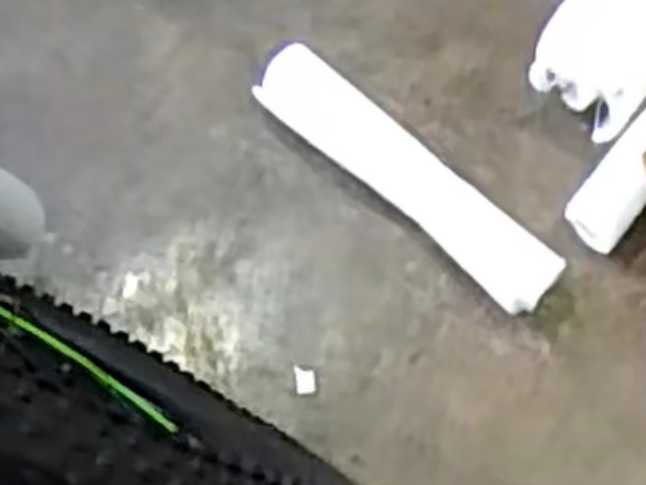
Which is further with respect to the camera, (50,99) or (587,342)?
(50,99)

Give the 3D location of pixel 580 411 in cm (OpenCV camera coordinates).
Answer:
(16.6, 10.9, 80.6)

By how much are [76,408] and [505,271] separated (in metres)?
0.457

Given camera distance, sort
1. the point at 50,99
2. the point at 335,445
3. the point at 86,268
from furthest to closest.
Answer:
the point at 50,99 > the point at 86,268 > the point at 335,445

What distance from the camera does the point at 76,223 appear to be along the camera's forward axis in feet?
3.004

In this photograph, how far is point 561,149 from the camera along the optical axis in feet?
2.978

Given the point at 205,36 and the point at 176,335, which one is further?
the point at 205,36

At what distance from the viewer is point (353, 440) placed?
807mm

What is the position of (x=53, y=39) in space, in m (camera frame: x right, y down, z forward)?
(-0.204, -0.155, 1.006)

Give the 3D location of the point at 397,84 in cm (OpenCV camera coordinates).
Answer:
(5.5, -11.7, 94.6)

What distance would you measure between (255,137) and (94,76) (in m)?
0.144

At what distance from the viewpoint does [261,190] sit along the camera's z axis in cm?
91.2

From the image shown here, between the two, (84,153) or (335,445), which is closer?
(335,445)

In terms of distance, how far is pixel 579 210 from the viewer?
85.9 cm

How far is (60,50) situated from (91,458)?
62.0 cm

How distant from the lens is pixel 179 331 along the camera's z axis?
0.857 meters

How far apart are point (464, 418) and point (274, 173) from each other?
0.751 feet

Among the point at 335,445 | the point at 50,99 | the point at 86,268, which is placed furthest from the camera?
the point at 50,99

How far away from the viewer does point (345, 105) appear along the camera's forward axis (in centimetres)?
91.3

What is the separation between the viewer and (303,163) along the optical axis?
0.910 meters

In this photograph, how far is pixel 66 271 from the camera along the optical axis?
0.889m

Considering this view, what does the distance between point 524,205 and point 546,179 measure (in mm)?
29

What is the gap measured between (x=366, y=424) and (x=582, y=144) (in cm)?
26.4
